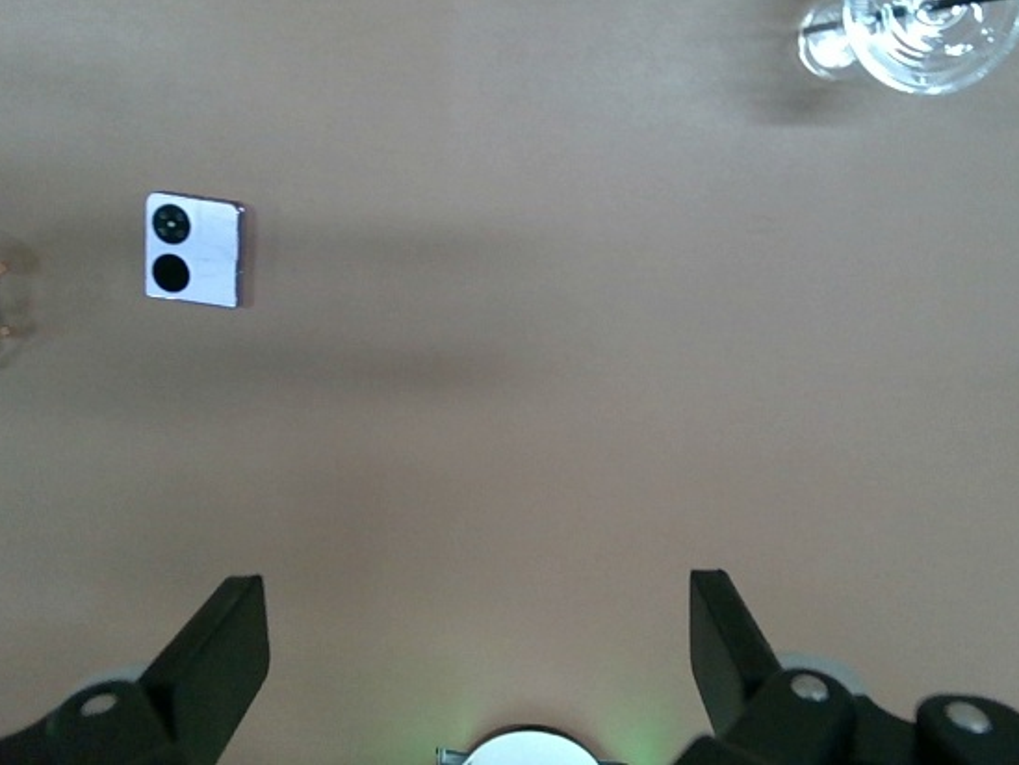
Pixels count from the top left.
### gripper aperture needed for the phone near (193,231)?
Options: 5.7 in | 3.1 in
3.1 in

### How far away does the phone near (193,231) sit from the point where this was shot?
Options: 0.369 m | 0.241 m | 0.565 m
0.565 m

